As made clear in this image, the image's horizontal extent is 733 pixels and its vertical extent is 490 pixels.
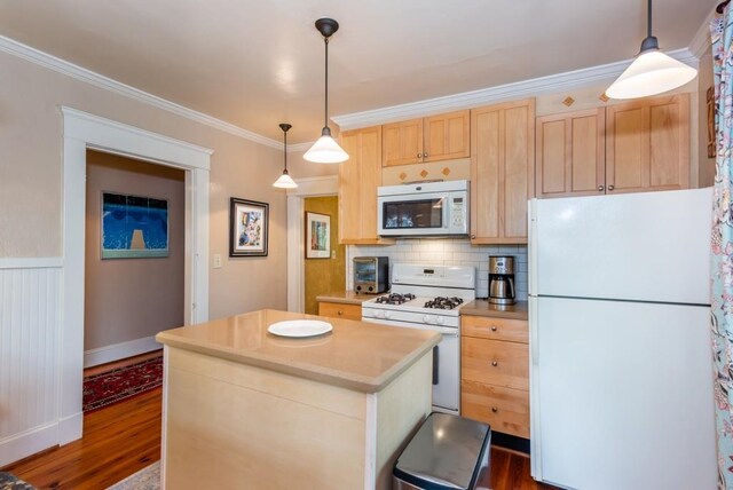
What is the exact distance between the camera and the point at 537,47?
2176 millimetres

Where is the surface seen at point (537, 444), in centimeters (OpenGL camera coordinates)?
(96, -112, -201)

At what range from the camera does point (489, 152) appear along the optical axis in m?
2.72

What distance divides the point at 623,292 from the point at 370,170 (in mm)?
2080

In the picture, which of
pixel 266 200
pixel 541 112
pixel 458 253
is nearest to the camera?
pixel 541 112

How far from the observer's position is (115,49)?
7.16ft

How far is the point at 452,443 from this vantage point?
1.29 meters

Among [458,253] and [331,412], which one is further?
[458,253]

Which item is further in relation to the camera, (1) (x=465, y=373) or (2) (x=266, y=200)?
(2) (x=266, y=200)

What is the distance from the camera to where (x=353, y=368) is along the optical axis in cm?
119

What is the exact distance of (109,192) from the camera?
3934 millimetres

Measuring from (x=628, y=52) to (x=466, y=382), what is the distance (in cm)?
234

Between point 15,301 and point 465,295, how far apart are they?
119 inches

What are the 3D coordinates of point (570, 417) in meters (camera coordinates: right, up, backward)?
(1.09, -0.92, -1.92)

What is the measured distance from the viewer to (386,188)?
3.01m

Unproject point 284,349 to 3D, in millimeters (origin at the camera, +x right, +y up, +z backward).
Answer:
(-315, -403, -1384)

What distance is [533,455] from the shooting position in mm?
2031

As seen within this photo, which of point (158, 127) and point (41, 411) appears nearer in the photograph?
point (41, 411)

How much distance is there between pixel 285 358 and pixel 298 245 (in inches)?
120

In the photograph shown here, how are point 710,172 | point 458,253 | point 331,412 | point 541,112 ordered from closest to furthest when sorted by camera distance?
point 331,412
point 710,172
point 541,112
point 458,253

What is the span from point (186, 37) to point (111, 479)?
2567 mm

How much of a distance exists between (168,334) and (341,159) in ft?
4.09

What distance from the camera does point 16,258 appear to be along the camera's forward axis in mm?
2162
